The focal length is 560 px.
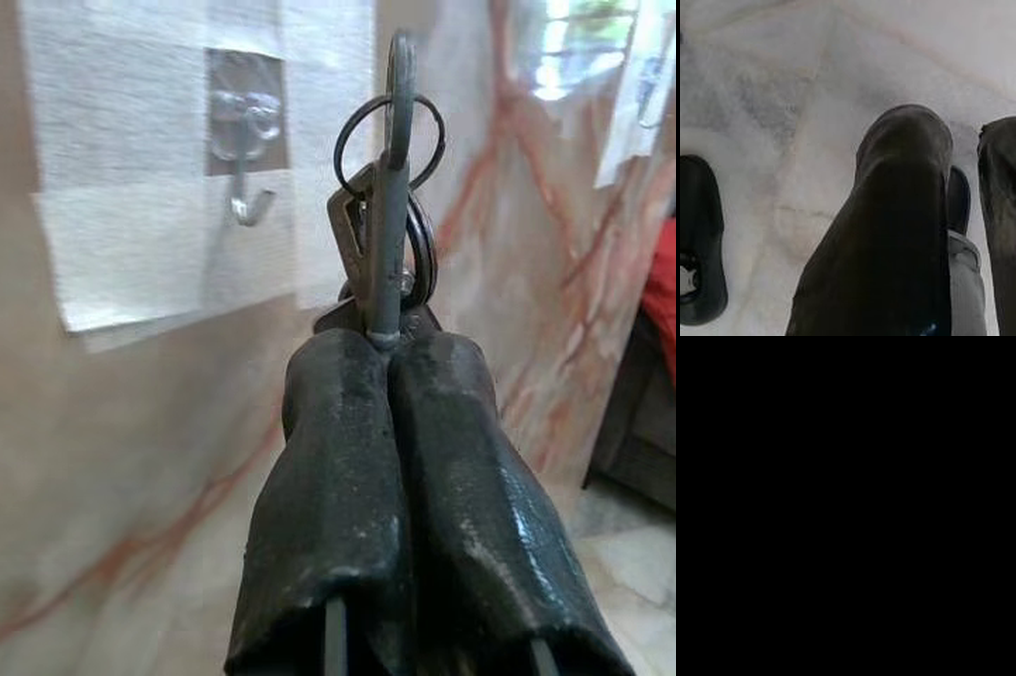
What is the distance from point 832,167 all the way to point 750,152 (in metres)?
0.099

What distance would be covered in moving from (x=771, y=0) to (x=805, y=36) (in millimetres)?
60

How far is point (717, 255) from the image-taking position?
2.242ft

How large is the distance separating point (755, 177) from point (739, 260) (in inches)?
3.97

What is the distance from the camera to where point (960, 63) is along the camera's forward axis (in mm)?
617

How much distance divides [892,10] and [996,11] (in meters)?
0.119

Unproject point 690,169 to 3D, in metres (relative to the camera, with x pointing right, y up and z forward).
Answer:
(-0.181, 0.000, 0.683)

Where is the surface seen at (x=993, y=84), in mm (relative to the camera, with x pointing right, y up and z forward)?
(164, 94, 612)

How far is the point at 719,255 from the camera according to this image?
0.683 metres

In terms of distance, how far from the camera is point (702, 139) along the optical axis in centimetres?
69.3

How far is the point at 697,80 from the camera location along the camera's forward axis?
687 millimetres

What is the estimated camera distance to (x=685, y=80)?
0.690 meters

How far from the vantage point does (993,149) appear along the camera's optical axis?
81 mm

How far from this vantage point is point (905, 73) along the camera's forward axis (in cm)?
63.2

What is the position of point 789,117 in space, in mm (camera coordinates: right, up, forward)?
(-68, 60, 666)

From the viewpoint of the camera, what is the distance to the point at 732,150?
27.00 inches
